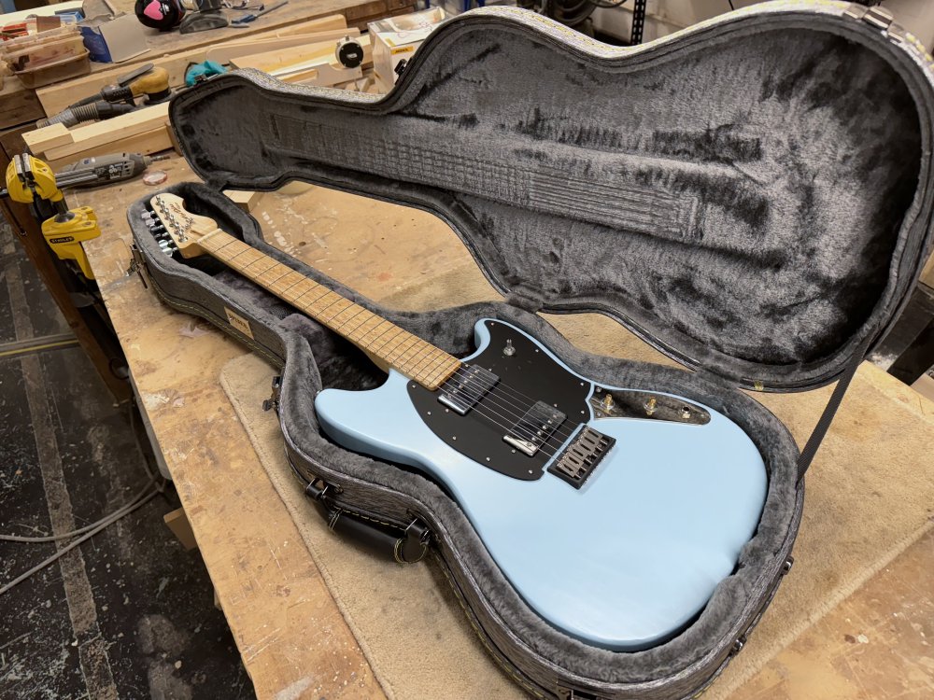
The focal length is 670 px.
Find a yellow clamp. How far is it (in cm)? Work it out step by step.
Location: (73, 236)
Edge pixels: (70, 210), (85, 276)
Apparent size = sqrt((85 - 70)**2 + (276 - 210)**2) = 68 px
True size ~ 12.1 cm
Depth = focal length * true size / apparent size = 670 * 12.1 / 68 = 119.2 cm
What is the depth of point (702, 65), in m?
0.78
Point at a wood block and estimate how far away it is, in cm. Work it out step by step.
Location: (168, 63)
Edge pixels: (39, 99), (342, 18)
Apparent size = sqrt((342 - 39)**2 + (99 - 18)**2) = 314 px
True size ~ 73.8 cm
Depth = focal length * true size / apparent size = 670 * 73.8 / 314 = 157.5 cm
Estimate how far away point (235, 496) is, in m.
0.92
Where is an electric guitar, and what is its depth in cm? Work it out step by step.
Location: (534, 455)
Edge pixels: (147, 217), (730, 572)
Apparent size = sqrt((730 - 147)**2 + (572 - 217)**2) = 683 px
True size ~ 84.2 cm
Depth = focal length * true size / apparent size = 670 * 84.2 / 683 = 82.6 cm
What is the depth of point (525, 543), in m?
0.76
